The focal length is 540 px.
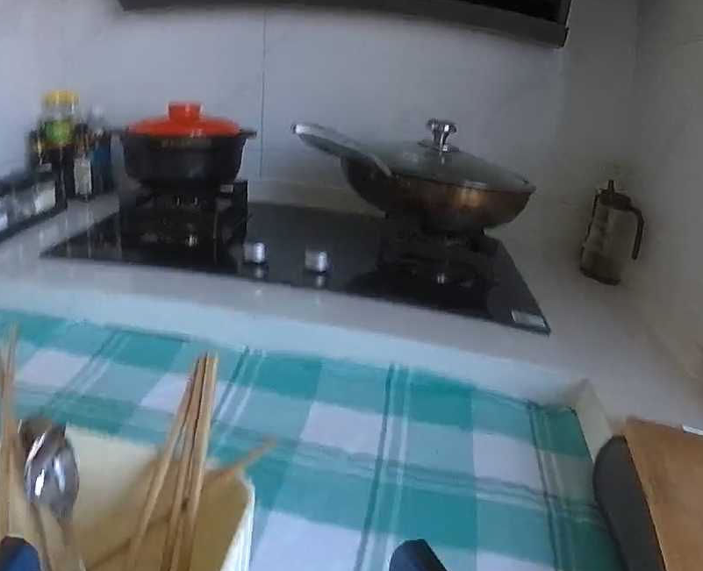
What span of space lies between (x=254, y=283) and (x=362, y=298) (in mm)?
144

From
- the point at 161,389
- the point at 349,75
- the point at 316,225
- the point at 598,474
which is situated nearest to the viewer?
the point at 598,474

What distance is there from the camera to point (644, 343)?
2.460 ft

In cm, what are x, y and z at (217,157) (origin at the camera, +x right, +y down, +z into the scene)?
(-20.9, -21.5, 85.2)

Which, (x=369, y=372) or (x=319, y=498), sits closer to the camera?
(x=319, y=498)

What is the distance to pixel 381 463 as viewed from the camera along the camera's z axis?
490 mm

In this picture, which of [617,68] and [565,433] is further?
[617,68]

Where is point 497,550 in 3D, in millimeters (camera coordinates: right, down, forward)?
(134, 212, 407)

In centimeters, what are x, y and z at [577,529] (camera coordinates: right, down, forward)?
(22.9, 21.2, 44.6)

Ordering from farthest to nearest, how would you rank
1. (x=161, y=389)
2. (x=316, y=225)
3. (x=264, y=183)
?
1. (x=264, y=183)
2. (x=316, y=225)
3. (x=161, y=389)

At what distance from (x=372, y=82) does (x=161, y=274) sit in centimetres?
63.1

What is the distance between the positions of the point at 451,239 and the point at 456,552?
530 millimetres

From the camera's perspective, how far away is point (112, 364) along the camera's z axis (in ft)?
1.89

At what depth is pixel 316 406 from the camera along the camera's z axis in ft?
1.84

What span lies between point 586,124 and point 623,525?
0.88m

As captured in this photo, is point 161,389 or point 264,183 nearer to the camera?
point 161,389

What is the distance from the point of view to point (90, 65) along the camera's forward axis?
3.544 feet

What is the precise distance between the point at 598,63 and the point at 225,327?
3.124ft

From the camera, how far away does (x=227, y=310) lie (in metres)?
0.63

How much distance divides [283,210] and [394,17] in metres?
0.48

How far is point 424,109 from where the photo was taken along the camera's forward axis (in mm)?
1083

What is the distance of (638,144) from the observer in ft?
3.18

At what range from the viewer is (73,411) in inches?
19.10
